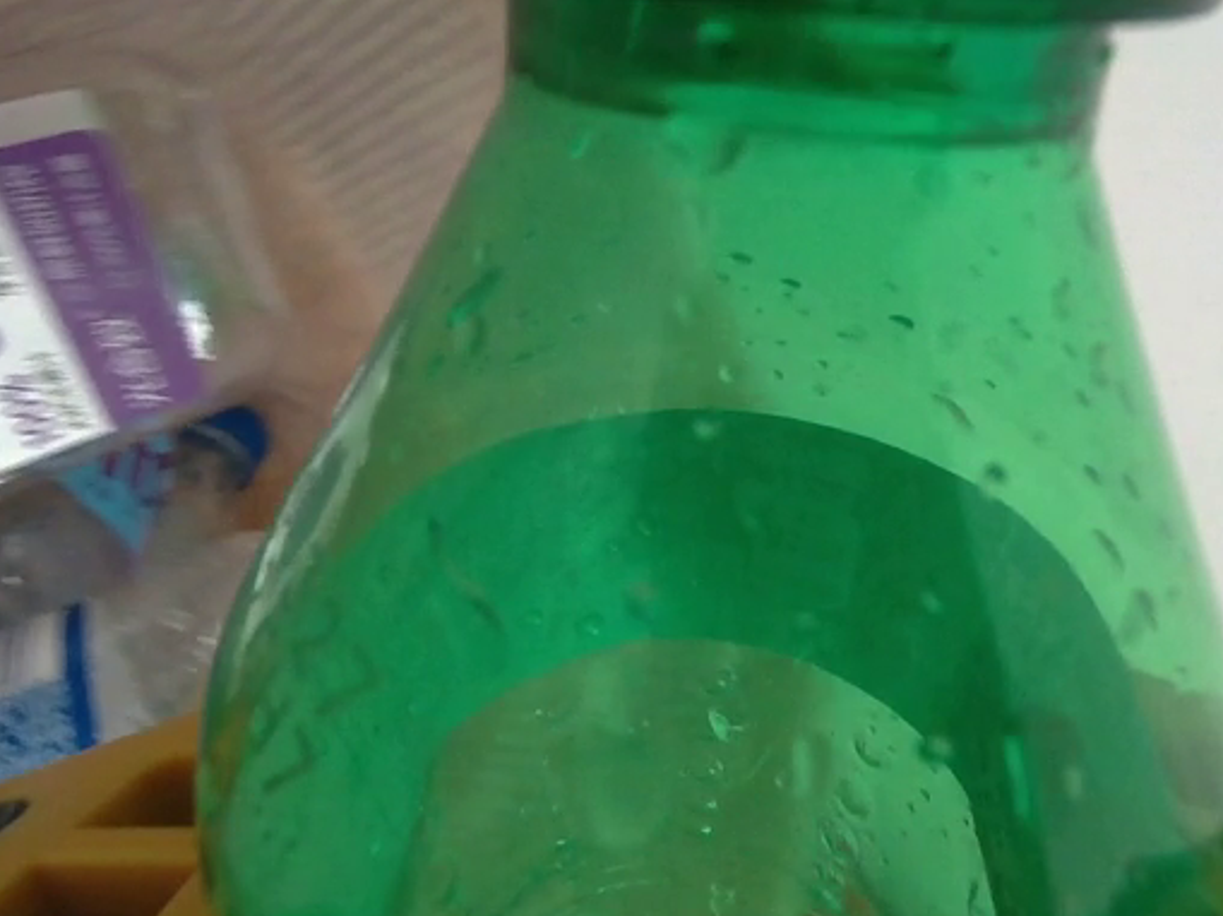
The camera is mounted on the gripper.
The purple label is how far from the camera? Tell me briefly.
Answer:
Around 15.6 centimeters.
Estimate the true distance between the blue cap located at <234, 429> and the purple label located at <63, 195>. Tell me briefly.
Answer:
About 15.3 centimeters, straight-line.
What's the end-to-end length of the purple label? Tell me briefly.
Answer:
It's about 5.3 centimeters long.
